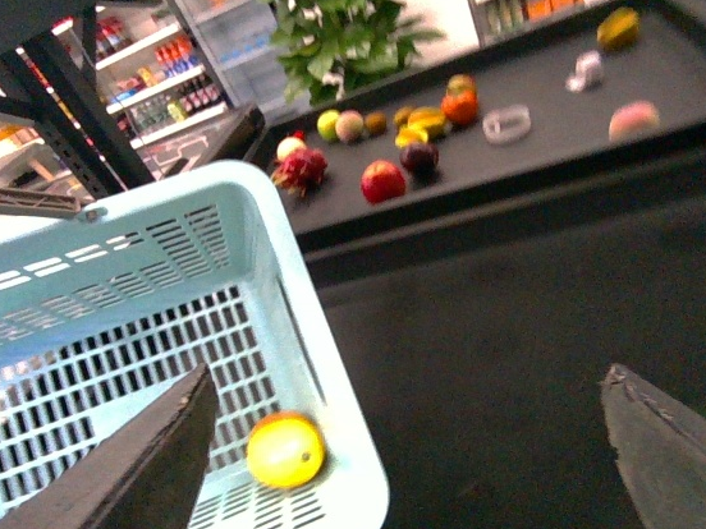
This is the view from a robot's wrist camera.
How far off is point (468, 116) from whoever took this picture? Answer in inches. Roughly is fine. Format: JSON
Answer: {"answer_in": 48}
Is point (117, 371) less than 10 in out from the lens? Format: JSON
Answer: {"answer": false}
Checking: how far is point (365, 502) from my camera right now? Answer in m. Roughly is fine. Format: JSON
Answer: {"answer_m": 0.34}
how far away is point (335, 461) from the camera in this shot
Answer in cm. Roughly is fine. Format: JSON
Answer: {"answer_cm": 42}
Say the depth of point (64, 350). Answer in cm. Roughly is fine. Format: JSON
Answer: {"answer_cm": 52}
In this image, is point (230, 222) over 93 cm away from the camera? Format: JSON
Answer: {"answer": false}
